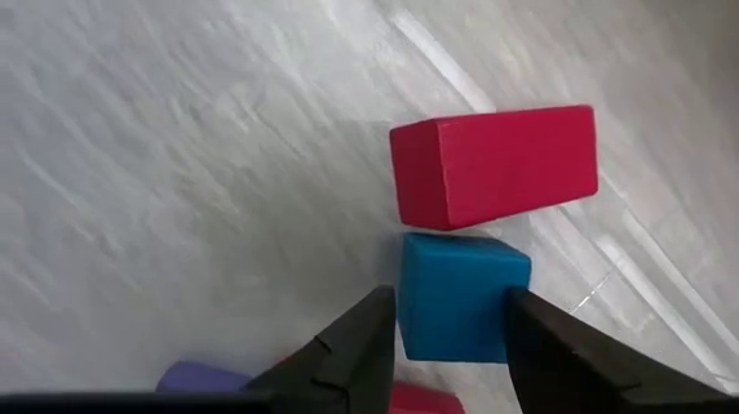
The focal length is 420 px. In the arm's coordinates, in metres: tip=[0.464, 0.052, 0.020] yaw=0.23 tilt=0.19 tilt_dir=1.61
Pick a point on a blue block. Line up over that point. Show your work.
Blue block: pixel (460, 270)
Spot straight below the gripper: (453, 302)
Error right in the image ~ 0.001 m
Error up in the image ~ 0.011 m
Image right, in the arm's axes = (cos(yaw), sin(yaw)) = (cos(0.23), sin(0.23)) = (0.974, 0.228)
Image up, in the arm's axes = (-sin(yaw), cos(yaw)) = (-0.228, 0.974)
Move = error right * image right + error up * image up = 0.001 * (0.974, 0.228) + 0.011 * (-0.228, 0.974) = (-0.002, 0.011) m
Goal = tip + move = (0.464, 0.052) + (-0.002, 0.011) = (0.462, 0.063) m
Distance to move = sqrt((-0.002)**2 + 0.011**2) = 0.011 m
Lined up before the move (within 0.02 m)? 0.011 < 0.02, so yes
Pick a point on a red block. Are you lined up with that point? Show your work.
Red block: pixel (486, 167)
Spot straight below the gripper: (453, 302)
Error right in the image ~ 0.007 m
Error up in the image ~ 0.035 m
Image right, in the arm's axes = (cos(yaw), sin(yaw)) = (cos(0.23), sin(0.23)) = (0.974, 0.228)
Image up, in the arm's axes = (-sin(yaw), cos(yaw)) = (-0.228, 0.974)
Move = error right * image right + error up * image up = 0.007 * (0.974, 0.228) + 0.035 * (-0.228, 0.974) = (-0.001, 0.036) m
Goal = tip + move = (0.464, 0.052) + (-0.001, 0.036) = (0.463, 0.088) m
Distance to move = sqrt((-0.001)**2 + 0.036**2) = 0.036 m
Lined up (within 0.02 m)? 0.036 >= 0.02, so no
